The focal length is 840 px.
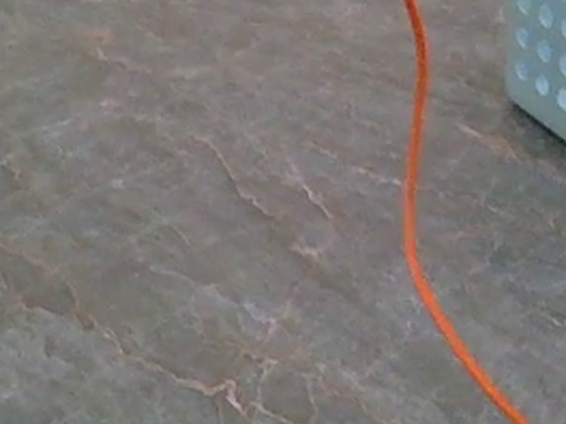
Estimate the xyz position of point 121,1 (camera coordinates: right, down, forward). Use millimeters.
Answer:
(-98, -128, 505)

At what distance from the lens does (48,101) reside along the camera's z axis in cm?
41.2

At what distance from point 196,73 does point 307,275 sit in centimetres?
16.6

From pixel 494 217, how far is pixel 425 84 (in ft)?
0.32

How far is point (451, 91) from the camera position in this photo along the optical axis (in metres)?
0.39

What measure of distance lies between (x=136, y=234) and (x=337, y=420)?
117mm

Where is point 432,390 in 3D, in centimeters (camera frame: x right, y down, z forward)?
(4.4, 5.3, 24.9)

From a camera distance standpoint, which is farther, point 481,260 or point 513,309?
point 481,260

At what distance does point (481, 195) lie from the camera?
32.2cm

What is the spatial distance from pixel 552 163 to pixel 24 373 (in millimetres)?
213

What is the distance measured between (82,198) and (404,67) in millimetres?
168

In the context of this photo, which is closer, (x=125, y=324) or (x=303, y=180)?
(x=125, y=324)

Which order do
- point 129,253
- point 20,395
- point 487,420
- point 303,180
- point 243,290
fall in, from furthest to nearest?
point 303,180, point 129,253, point 243,290, point 20,395, point 487,420

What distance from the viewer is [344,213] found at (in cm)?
32.1

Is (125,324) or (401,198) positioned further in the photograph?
(401,198)

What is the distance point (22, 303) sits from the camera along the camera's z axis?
0.30 meters

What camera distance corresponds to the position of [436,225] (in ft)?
1.02

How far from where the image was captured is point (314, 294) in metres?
0.29

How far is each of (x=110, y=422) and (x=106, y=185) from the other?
0.408 feet

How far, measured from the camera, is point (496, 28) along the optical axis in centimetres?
43.5

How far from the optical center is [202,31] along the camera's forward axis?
1.516 feet

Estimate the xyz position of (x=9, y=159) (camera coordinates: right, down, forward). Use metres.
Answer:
(-0.119, -0.023, 0.371)

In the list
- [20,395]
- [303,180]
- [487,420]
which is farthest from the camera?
[303,180]
